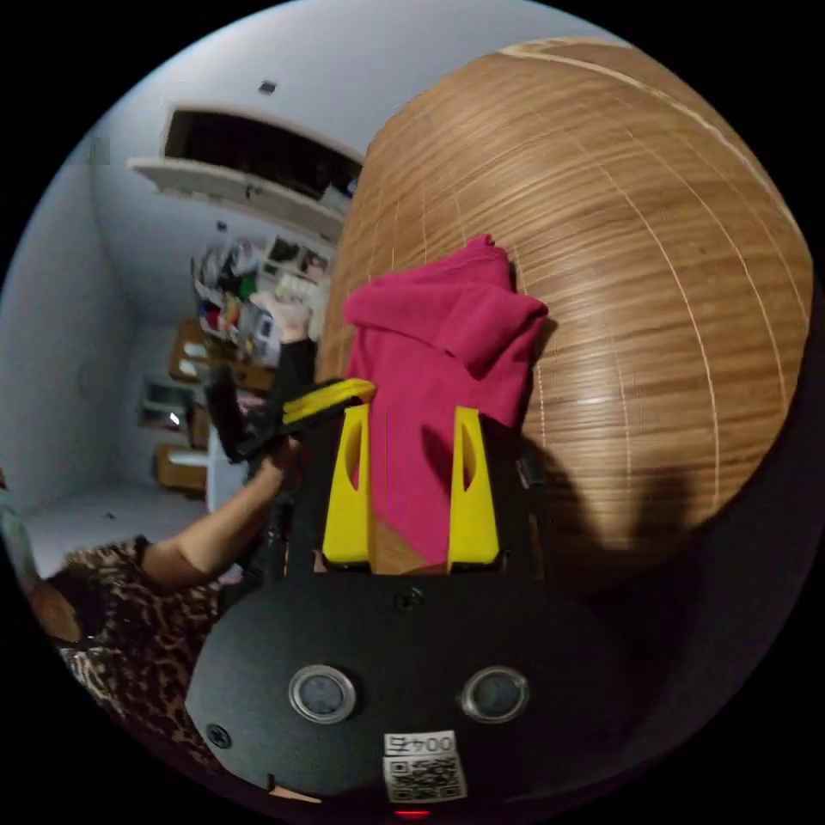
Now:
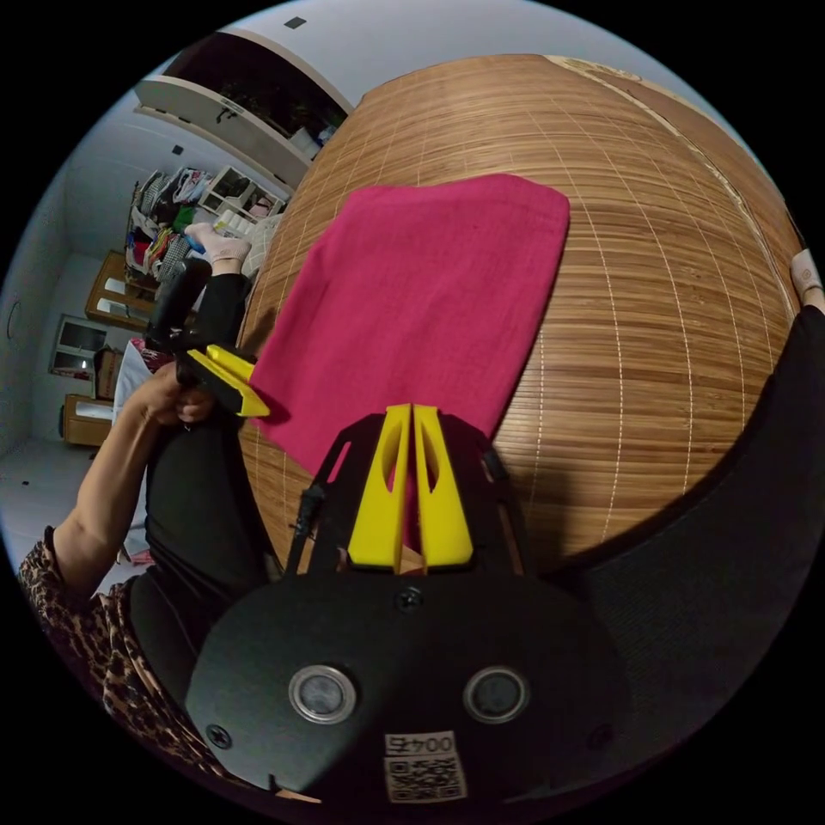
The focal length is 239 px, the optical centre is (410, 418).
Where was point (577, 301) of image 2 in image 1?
[570, 327]
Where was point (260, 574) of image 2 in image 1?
hidden
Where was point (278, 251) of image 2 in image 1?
[332, 321]
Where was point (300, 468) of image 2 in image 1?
hidden
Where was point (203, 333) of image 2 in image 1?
[283, 395]
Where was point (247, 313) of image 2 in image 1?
[317, 377]
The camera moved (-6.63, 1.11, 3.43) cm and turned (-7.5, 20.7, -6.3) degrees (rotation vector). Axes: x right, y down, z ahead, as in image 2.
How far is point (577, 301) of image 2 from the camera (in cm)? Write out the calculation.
In image 1: (570, 327)
Lens distortion: too large to triangulate
Estimated depth: about 16.5 cm
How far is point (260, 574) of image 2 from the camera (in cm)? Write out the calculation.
In image 1: hidden, so can't triangulate
Estimated depth: about 30.2 cm
